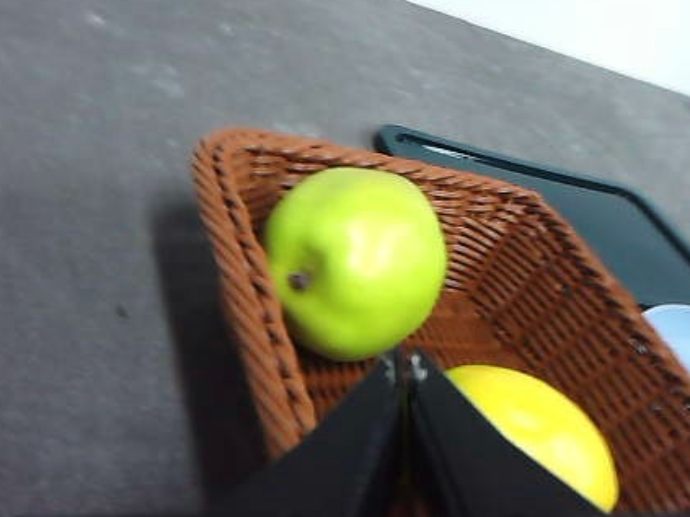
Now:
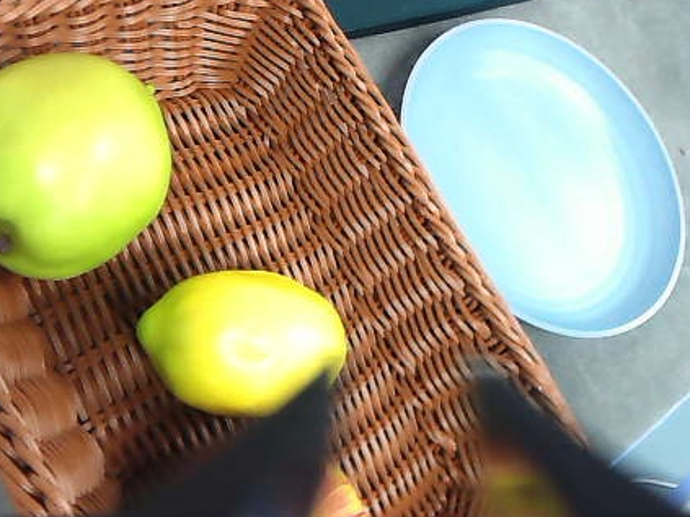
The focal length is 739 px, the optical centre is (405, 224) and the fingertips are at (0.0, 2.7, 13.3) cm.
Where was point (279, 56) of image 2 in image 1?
[522, 265]
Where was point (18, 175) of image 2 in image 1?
[341, 213]
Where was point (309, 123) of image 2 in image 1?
[547, 321]
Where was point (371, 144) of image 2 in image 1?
[617, 330]
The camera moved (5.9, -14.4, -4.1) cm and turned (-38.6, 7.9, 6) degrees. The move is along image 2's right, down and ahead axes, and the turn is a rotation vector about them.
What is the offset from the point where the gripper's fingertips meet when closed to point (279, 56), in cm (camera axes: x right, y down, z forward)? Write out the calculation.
In image 1: (522, 265)
Lens distortion: small
Without the rotation = (522, 265) rotated by (38.6, -7.9, -6) degrees = (403, -309)
Disparity in y = -309 - 56 = -365 px
Pixels from centre = -309 - 224 = -533 px
Depth = (focal length · move down - pixels from centre · move ahead) / disparity = (739 · (-14.4) - (-533) · (-4.1)) / (-365) = (-10641.6 - 2185.3) / (-365) = -12826.9 / (-365) = 35.1 cm
Right of the camera = (x - centre x) · depth / focal length = (279 - 405) · 35.1 / 739 = -6.0 cm
Down from the camera = (y - centre y) · depth / focal length = (56 - 224) · 35.1 / 739 = -8.0 cm
Offset = (right, down, depth) - fingertips = (-6.0, -8.0, 35.1) - (0.0, 2.7, 13.3) = (-6.0, -10.7, 21.8) cm
Between the fingers? no
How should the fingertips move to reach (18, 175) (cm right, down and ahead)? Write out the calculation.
In image 1: (341, 213)
Lens distortion: small
Without the rotation = (341, 213) rotated by (38.6, -7.9, -6) degrees = (163, -376)
Disparity in y = -376 - 175 = -551 px
Pixels from centre = -376 - 224 = -600 px
Depth = (focal length · move down - pixels from centre · move ahead) / disparity = (739 · (-14.4) - (-600) · (-4.1)) / (-551) = (-10641.6 - 2460) / (-551) = -13101.6 / (-551) = 23.8 cm
Right of the camera = (x - centre x) · depth / focal length = (18 - 405) · 23.8 / 739 = -12.5 cm
Down from the camera = (y - centre y) · depth / focal length = (175 - 224) · 23.8 / 739 = -1.6 cm
Offset = (right, down, depth) - fingertips = (-12.5, -1.6, 23.8) - (0.0, 2.7, 13.3) = (-12.5, -4.3, 10.5) cm
Between the fingers? no
